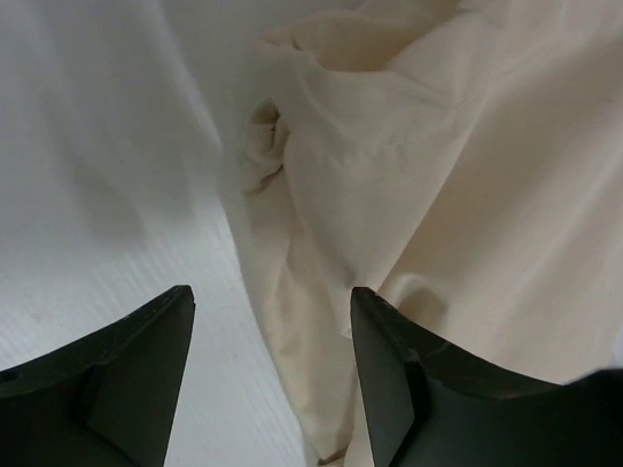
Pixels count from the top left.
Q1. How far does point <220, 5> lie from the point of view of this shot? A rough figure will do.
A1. 14 cm

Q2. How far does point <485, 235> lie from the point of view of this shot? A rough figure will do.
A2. 20 cm

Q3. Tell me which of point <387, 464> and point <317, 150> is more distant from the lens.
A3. point <317, 150>

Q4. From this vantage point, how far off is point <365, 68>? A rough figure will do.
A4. 16 cm

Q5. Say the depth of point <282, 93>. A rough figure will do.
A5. 15 cm

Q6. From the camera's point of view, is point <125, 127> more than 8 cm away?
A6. yes

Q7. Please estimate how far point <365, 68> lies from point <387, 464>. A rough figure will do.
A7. 13 cm

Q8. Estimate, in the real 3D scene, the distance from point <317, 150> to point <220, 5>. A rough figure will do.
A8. 6 cm

